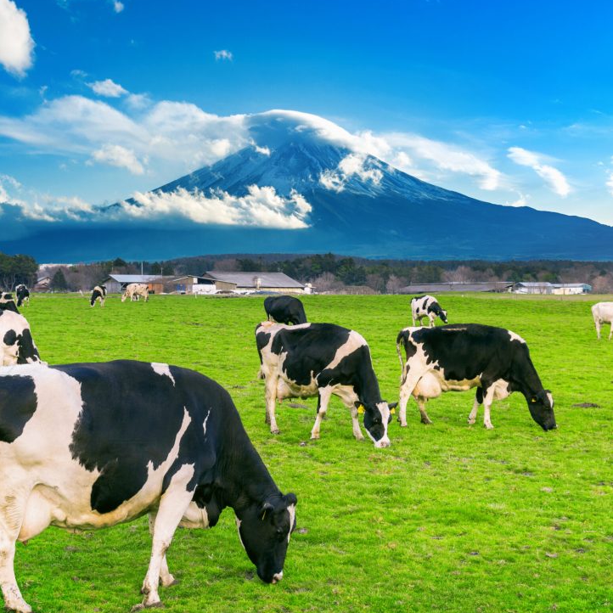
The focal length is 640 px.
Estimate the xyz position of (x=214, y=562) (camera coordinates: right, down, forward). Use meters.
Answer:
(-1.09, 3.03, 7.60)

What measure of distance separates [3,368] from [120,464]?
1.50 meters

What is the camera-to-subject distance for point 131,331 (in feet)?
111

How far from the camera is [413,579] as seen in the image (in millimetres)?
7219

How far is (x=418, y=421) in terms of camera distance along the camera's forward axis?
1594cm

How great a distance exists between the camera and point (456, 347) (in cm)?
1520

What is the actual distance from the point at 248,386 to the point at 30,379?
552 inches

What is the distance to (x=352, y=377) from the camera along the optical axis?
13588 mm

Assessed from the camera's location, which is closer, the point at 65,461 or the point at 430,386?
the point at 65,461

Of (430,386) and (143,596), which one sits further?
(430,386)

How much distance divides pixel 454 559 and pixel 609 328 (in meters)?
38.5

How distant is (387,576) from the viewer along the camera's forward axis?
286 inches

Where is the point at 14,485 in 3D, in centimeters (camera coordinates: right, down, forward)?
(-261, 159, 571)

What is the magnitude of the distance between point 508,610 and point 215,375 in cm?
1612

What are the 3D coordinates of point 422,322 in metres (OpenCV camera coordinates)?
(7.75, 1.06, 43.26)

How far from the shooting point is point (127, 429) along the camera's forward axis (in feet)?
20.6

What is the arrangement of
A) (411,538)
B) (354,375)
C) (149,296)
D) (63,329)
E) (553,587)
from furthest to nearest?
(149,296) → (63,329) → (354,375) → (411,538) → (553,587)

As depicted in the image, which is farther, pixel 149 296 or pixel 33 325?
pixel 149 296

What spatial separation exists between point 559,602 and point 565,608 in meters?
0.12

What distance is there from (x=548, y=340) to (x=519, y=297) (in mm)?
30789

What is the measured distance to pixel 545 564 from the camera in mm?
7674

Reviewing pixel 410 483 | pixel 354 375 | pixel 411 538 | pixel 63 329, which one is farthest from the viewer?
pixel 63 329

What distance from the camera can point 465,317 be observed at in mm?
46779
